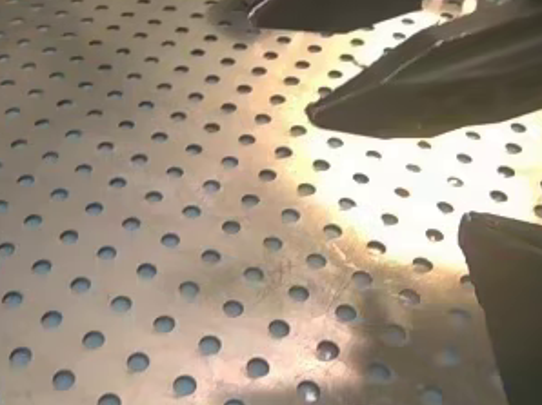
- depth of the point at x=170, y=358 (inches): 8
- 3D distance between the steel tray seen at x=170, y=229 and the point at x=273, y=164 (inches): 2
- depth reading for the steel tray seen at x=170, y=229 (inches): 9
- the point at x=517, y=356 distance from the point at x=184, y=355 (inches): 5
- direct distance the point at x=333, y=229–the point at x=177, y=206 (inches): 2
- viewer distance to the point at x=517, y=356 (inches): 4
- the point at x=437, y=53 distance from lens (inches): 6
